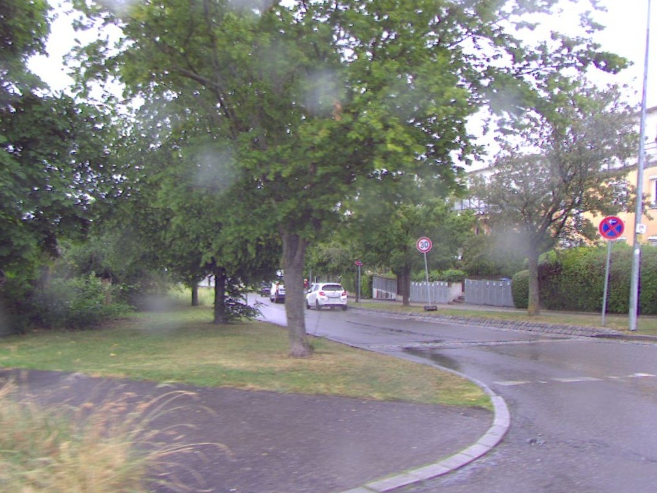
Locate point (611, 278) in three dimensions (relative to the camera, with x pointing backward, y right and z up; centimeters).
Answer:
(-2424, 991, -114)

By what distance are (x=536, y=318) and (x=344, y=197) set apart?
12.5m

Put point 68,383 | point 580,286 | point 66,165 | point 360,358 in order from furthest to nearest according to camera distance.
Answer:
point 580,286, point 66,165, point 360,358, point 68,383

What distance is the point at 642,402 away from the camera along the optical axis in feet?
26.9

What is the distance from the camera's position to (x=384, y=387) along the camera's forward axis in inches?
326

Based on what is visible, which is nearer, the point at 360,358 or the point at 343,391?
the point at 343,391

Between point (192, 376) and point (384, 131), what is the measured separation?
3.95 metres

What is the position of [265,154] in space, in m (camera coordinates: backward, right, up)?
(-9.46, -0.98, 1.34)

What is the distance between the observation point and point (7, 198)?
1213 centimetres

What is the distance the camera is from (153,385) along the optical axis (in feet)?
26.2

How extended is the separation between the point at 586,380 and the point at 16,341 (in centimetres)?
1127

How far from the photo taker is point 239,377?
836 cm

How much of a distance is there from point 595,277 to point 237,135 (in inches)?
760

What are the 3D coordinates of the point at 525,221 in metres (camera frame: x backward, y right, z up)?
(-19.84, 5.71, 0.68)

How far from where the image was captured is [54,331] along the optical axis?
1513 centimetres

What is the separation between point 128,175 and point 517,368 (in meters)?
10.2

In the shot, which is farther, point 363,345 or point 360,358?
point 363,345

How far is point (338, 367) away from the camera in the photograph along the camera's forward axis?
370 inches

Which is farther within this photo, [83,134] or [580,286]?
[580,286]

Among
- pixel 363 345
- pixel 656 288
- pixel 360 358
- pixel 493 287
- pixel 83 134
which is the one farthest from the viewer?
pixel 493 287

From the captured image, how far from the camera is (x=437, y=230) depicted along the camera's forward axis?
28877 millimetres

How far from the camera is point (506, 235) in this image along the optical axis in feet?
67.8

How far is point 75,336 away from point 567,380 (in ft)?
35.6
